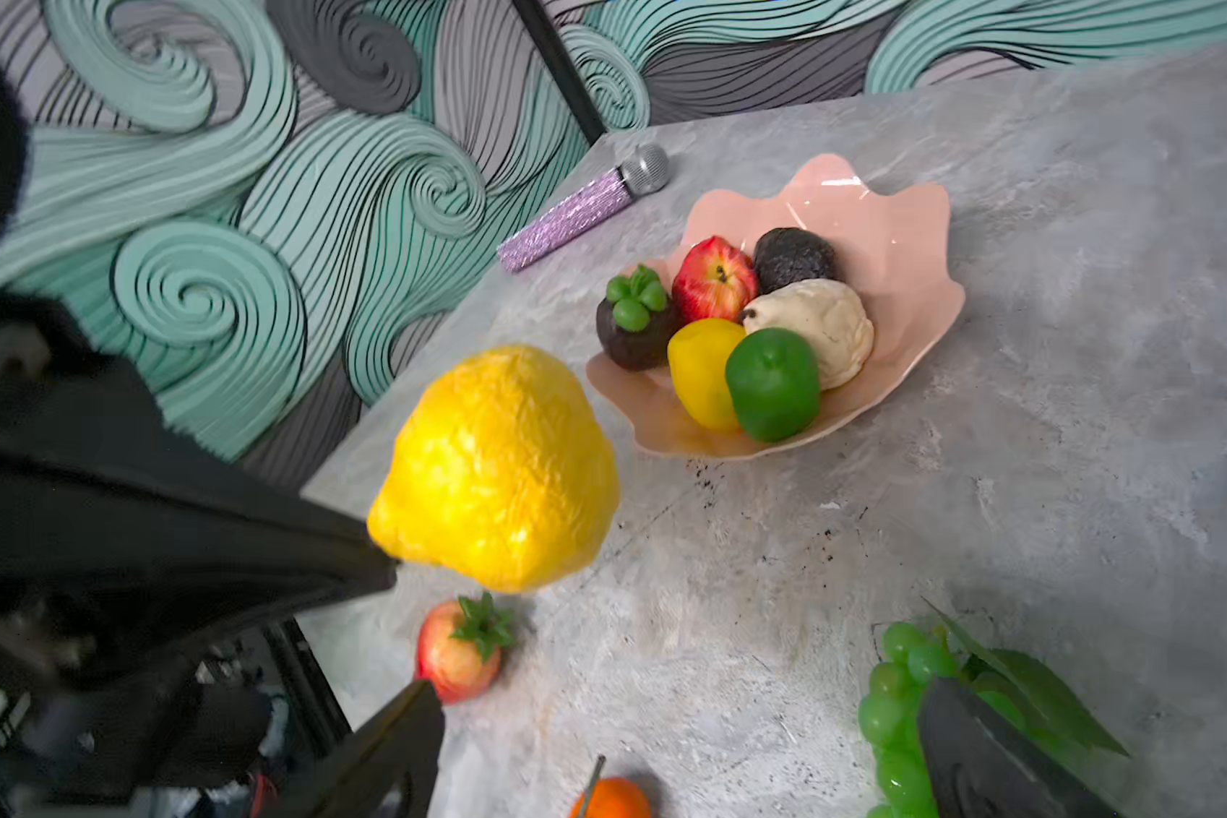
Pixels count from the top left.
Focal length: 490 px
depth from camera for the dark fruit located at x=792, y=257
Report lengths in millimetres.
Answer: 329 mm
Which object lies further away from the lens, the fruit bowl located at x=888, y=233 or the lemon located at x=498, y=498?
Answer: the fruit bowl
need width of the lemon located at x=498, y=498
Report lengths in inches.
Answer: 1.9 in
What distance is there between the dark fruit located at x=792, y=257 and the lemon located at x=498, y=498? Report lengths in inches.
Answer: 11.2 in
